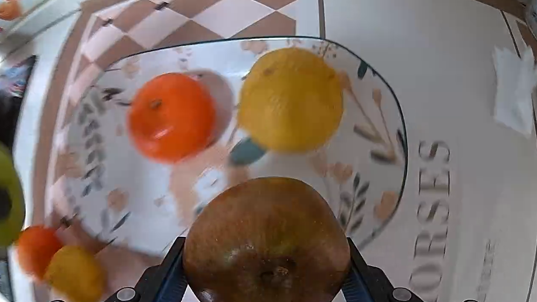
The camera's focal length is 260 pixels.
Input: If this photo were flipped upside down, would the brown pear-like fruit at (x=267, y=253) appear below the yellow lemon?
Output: no
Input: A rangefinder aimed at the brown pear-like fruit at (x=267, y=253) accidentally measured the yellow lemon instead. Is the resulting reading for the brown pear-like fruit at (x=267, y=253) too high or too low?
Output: too high
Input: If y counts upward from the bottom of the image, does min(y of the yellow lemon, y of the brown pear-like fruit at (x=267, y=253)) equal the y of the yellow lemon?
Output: no
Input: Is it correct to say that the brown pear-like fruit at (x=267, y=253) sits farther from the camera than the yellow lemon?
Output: no
